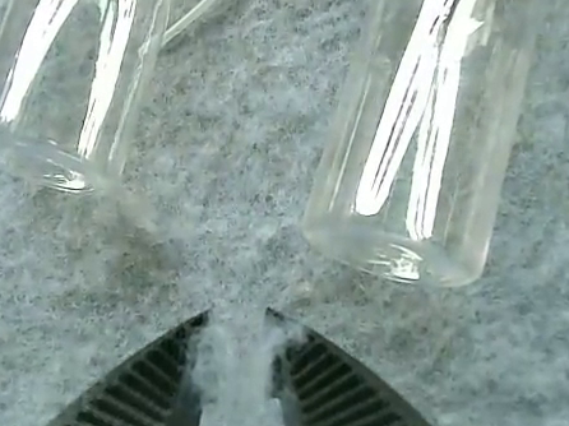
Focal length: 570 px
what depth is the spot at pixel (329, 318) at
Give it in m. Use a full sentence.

From the viewpoint of this photo, the spot at pixel (329, 318) is 0.153 metres away.

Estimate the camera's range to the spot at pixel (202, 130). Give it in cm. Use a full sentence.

The spot at pixel (202, 130) appears at a camera distance of 17.4 centimetres.

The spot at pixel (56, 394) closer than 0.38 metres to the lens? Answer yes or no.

Yes

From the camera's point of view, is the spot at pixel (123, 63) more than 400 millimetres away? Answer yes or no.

No

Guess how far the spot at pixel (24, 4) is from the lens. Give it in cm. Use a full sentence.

The spot at pixel (24, 4) lies at roughly 14.5 centimetres from the camera.

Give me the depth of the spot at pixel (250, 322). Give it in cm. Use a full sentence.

Relative to the camera, the spot at pixel (250, 322) sits at a depth of 15.5 centimetres.

